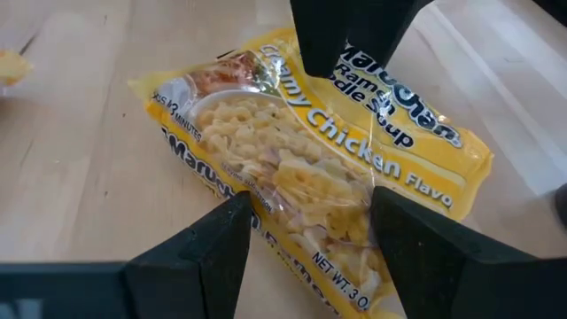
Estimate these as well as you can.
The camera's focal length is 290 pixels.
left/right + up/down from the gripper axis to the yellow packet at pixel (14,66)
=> The alignment correction needed for the yellow packet at pixel (14,66) in gripper coordinates is 146 millimeters left and 49 millimeters up.
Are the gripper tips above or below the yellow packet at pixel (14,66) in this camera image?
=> In the camera image, the gripper tips are below the yellow packet at pixel (14,66).
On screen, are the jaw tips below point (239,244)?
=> No.
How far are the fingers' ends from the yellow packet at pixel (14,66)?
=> Around 164 millimeters to the yellow packet at pixel (14,66).
